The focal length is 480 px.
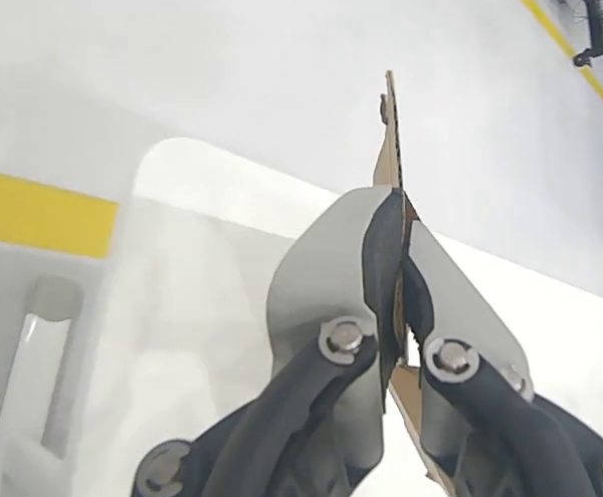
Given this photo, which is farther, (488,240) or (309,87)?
(488,240)

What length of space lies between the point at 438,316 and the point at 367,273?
0.063ft

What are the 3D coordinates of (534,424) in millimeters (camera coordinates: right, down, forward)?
(35, 28, 70)

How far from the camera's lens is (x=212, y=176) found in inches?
11.93

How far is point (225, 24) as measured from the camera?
3.461ft

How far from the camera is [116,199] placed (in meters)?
0.896

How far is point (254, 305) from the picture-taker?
1.006ft

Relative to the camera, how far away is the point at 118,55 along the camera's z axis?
3.009ft

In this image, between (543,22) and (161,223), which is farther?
(543,22)

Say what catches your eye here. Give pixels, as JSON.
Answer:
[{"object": "carton", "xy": [395, 163]}]

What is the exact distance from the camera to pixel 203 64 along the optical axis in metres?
1.015

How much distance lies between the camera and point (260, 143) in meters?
1.085

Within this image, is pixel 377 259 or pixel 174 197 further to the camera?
pixel 174 197

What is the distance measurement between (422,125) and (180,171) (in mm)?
1295

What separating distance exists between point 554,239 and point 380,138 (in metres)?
1.168

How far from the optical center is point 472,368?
0.267ft

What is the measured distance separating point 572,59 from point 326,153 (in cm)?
202.7

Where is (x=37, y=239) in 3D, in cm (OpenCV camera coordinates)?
(-39.9, -1.5, 82.2)
